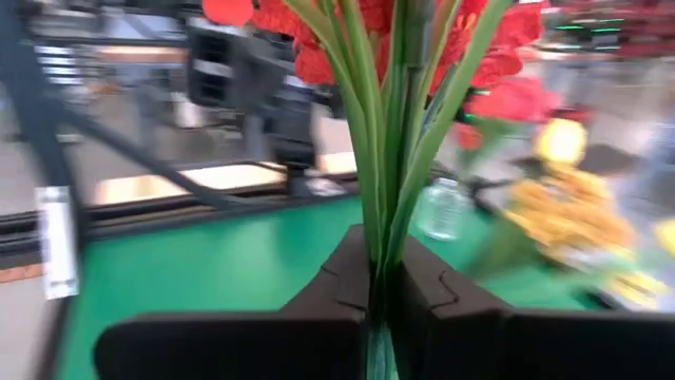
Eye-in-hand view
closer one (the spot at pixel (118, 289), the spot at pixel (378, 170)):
the spot at pixel (378, 170)
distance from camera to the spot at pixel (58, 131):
448 mm
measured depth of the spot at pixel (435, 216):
617 mm
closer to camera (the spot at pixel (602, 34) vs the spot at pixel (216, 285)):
the spot at pixel (216, 285)
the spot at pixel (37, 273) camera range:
478 mm
